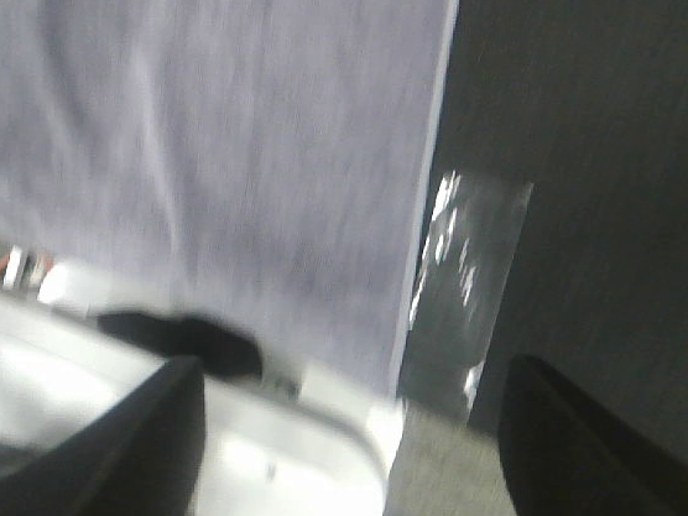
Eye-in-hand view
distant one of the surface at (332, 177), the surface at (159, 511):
The surface at (332, 177).
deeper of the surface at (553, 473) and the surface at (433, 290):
The surface at (433, 290).
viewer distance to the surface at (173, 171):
0.334 meters.
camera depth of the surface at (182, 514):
0.110 meters.
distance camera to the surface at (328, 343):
0.336 meters.
